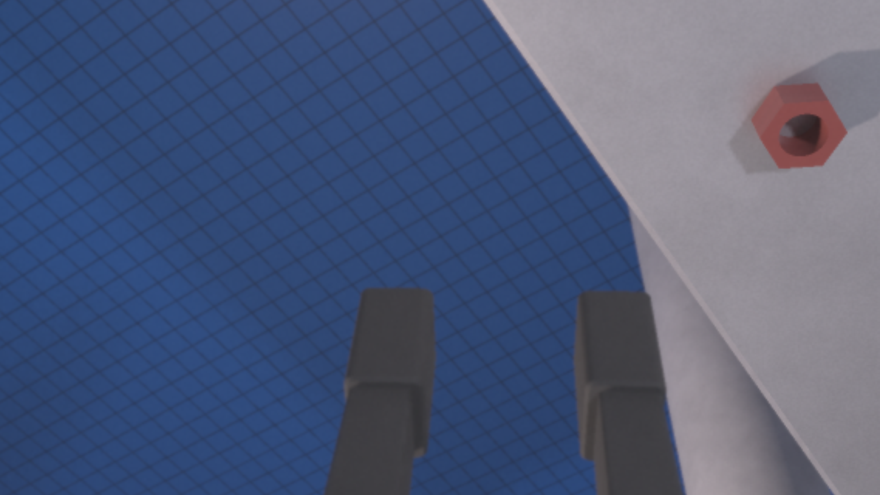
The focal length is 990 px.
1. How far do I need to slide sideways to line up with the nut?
2.6 inches right
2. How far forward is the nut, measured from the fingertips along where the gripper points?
~2.9 inches
